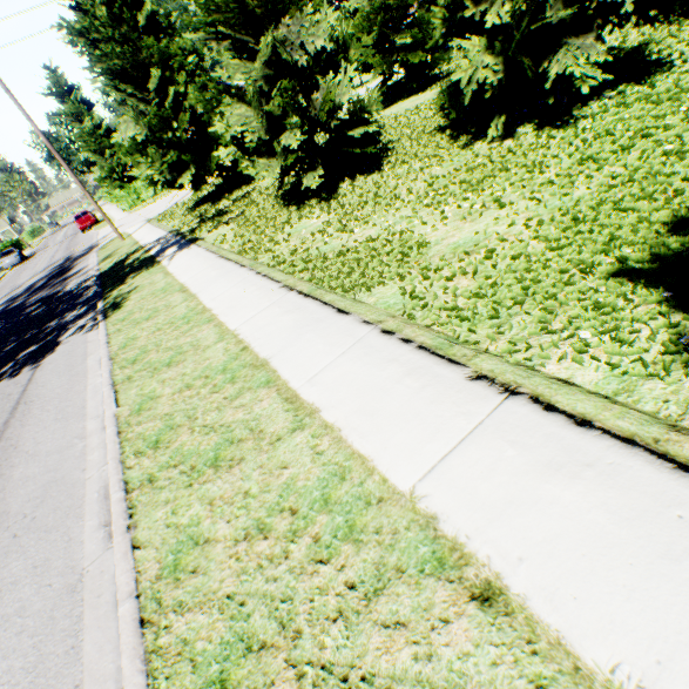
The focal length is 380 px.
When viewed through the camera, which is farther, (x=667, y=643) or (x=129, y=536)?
(x=129, y=536)

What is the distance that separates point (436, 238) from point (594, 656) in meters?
4.99

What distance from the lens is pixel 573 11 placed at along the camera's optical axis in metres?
6.14

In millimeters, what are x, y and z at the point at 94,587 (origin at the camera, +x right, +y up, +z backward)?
(-2121, -2061, -3152)

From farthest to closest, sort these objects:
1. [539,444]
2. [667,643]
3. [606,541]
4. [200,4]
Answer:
[200,4], [539,444], [606,541], [667,643]

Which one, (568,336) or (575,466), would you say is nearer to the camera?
(575,466)

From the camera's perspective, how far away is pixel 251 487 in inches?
125

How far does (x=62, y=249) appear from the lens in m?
31.7

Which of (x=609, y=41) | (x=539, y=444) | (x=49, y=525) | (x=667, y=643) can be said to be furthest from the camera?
(x=609, y=41)

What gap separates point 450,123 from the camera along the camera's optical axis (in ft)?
35.9

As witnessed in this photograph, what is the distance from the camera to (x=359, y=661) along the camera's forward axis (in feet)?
6.48

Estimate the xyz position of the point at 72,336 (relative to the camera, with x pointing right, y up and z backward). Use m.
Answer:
(-6.95, 0.21, -9.48)

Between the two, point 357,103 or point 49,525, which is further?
point 357,103

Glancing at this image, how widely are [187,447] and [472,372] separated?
2.96 metres

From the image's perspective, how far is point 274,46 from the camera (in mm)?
8069

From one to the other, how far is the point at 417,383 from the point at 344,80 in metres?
7.39

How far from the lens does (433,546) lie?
7.45ft

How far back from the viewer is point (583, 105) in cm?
749

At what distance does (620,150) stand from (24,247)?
280 feet

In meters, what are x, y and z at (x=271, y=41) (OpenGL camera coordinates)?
(-1.59, 6.59, -8.17)

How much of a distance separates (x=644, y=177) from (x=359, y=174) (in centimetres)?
741

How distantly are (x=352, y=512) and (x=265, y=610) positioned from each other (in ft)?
2.61

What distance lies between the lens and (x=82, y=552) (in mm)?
3520
